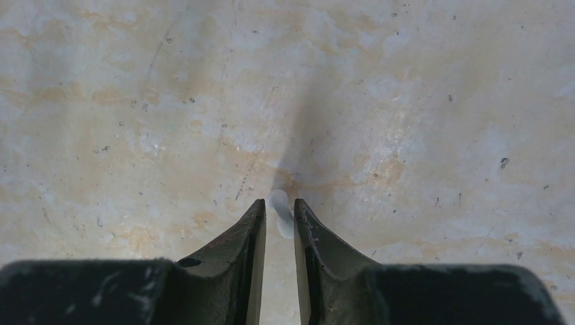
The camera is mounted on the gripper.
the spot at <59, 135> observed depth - 6.9in
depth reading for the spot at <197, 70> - 6.1in
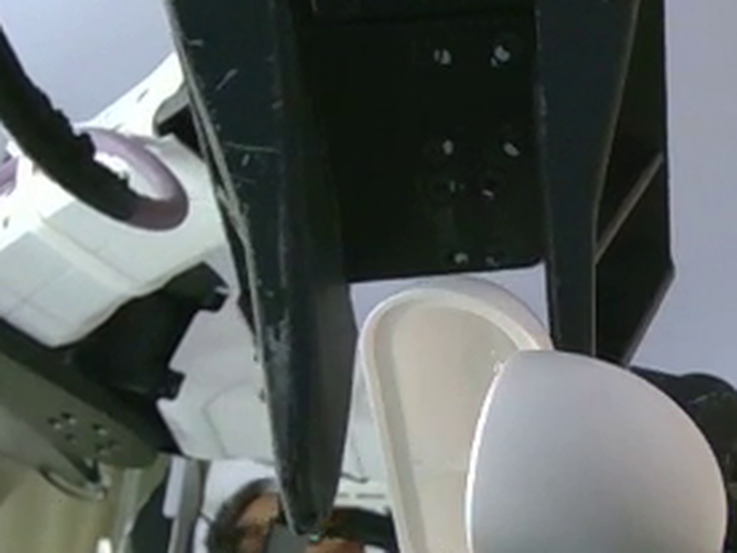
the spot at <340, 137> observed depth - 8.1in
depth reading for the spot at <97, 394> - 20.8in
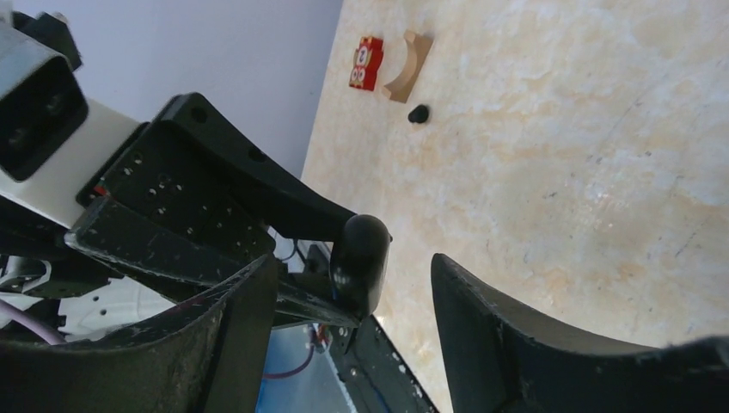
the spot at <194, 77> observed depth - 25.5in
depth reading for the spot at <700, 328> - 7.6in
